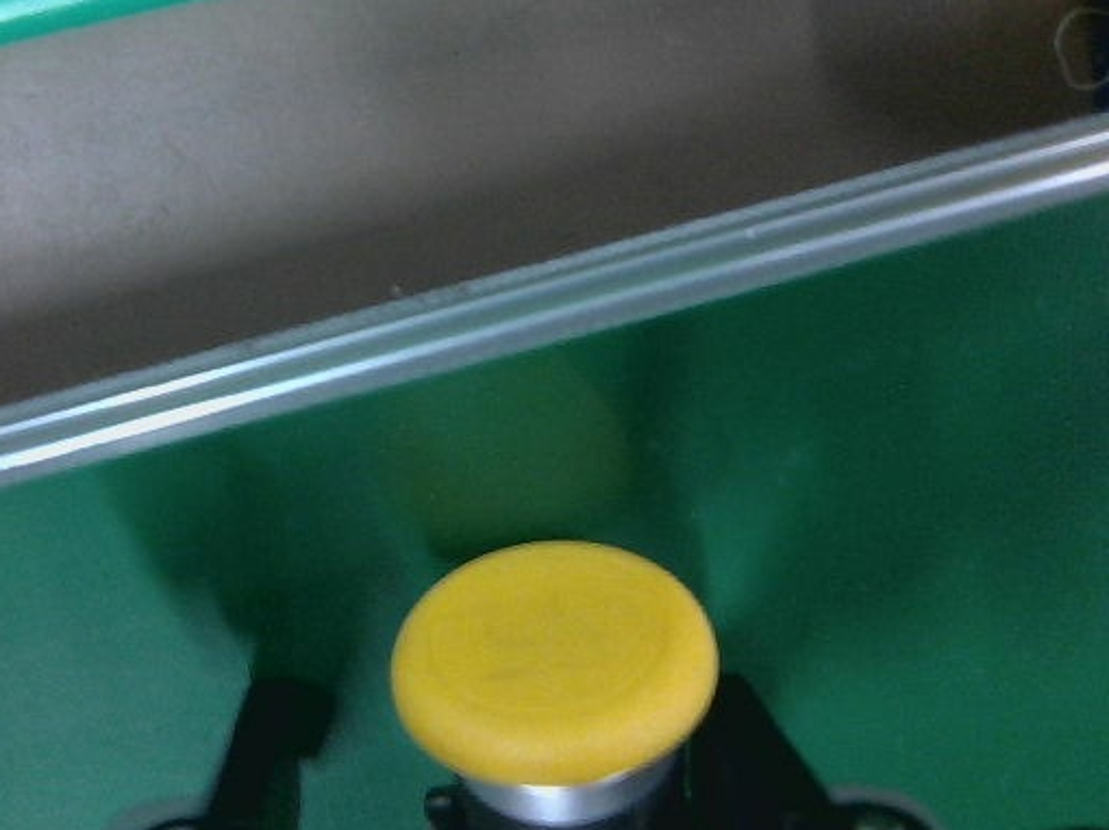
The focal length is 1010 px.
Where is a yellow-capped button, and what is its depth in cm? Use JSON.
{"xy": [555, 663], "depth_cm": 12.5}
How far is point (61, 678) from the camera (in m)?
0.14
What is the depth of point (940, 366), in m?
0.13
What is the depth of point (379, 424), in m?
0.13
